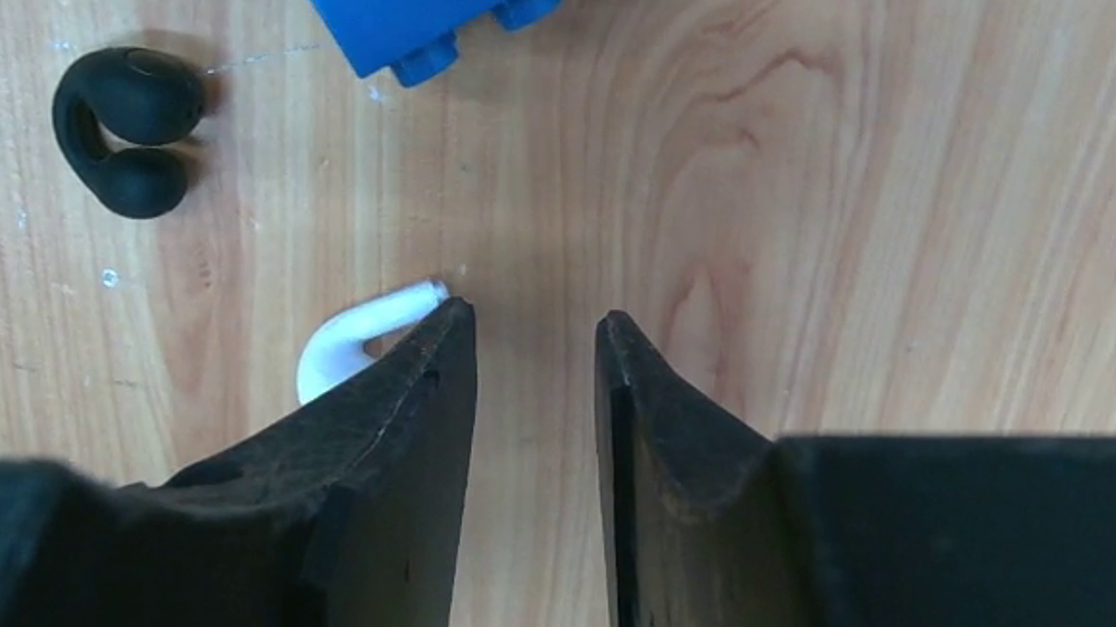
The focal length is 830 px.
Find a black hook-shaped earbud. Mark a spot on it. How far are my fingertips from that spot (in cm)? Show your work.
Where the fingertips would meet: pixel (531, 324), depth ≈ 14.9 cm
Black hook-shaped earbud: pixel (127, 89), depth ≈ 12.0 cm
Forward = object depth - fingertip depth = 12.0 - 14.9 = -2.9 cm
Right of the fingertips ≈ -5.8 cm
Down from the fingertips ≈ -3.8 cm
Total distance = √(forward² + right² + down²) = √((-2.9)² + (-5.8)² + (-3.8)²) = 7.5 cm
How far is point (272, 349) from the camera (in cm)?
15.2
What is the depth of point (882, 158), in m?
0.15
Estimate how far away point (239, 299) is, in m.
0.15
